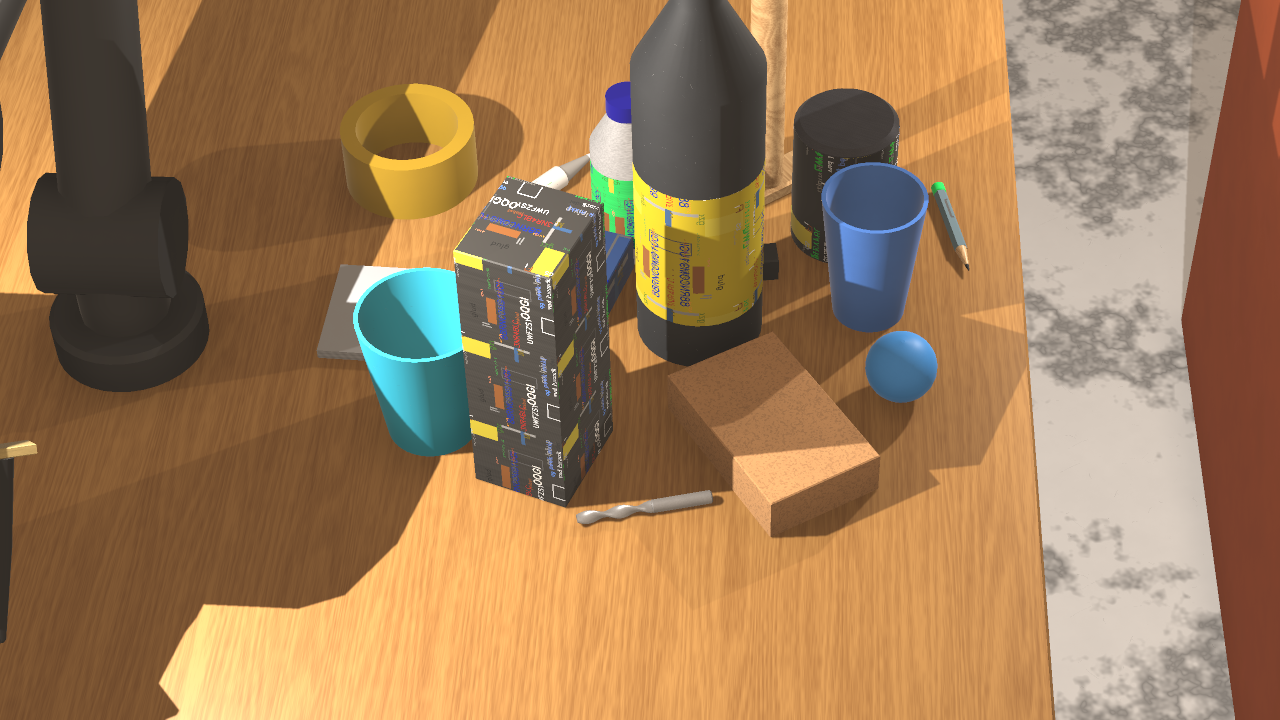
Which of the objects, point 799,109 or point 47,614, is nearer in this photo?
point 47,614

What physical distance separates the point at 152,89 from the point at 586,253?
56.4 centimetres

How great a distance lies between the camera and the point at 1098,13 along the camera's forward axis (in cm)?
302.3

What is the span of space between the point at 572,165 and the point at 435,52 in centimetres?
19.1

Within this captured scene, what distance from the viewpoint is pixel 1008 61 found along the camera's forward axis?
296.2 centimetres

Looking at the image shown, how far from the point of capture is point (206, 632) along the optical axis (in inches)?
62.32

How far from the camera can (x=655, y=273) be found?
169.1 cm

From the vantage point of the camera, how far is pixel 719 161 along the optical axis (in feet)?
5.27

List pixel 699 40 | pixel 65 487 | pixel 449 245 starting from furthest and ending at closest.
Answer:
pixel 449 245, pixel 65 487, pixel 699 40

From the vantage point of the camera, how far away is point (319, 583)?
1609mm

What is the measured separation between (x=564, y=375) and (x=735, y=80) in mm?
214

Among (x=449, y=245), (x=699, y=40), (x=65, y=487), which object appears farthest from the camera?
(x=449, y=245)

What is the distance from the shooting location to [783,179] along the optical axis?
6.090 feet

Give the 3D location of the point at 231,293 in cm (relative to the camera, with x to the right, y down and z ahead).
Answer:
(-29.3, -4.8, 180.0)

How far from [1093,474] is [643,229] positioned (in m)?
0.96

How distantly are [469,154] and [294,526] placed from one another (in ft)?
1.14

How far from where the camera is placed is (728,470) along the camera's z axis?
165.1 cm

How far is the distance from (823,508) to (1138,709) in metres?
0.78

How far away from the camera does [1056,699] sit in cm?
230.9

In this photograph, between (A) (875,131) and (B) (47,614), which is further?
(A) (875,131)

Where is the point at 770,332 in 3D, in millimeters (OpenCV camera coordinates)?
(89, -19, 1714)

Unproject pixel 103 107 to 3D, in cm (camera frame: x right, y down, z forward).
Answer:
(-34.8, -16.4, 162.7)

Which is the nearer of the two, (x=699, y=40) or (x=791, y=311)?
(x=699, y=40)
